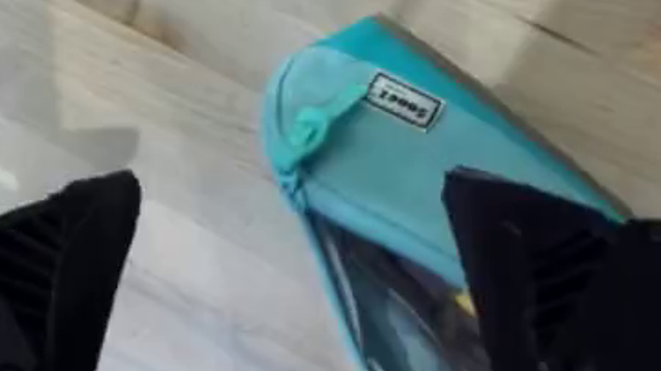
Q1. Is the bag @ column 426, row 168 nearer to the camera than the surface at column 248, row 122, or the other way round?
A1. the bag @ column 426, row 168

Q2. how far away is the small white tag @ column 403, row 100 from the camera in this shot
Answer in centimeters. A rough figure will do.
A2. approximately 30 cm

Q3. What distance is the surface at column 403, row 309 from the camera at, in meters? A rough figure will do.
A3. approximately 0.31 m

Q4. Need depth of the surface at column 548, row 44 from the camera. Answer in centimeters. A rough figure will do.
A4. approximately 32 cm

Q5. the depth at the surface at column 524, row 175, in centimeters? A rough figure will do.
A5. approximately 29 cm

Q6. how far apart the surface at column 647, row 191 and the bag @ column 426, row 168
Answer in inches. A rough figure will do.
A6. approximately 5 in

